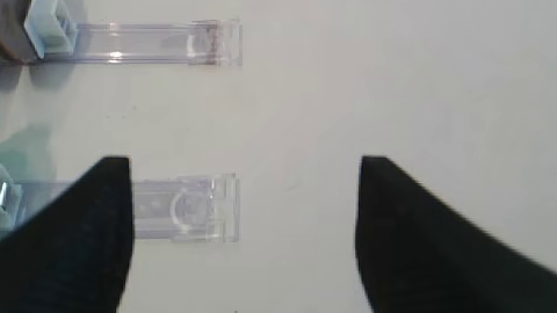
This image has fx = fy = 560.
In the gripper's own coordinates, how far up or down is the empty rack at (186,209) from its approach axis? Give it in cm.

down 11.1 cm

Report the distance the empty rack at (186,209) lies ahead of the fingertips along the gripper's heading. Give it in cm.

approximately 15.4 cm

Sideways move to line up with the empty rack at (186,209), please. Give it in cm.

left 3.1 cm

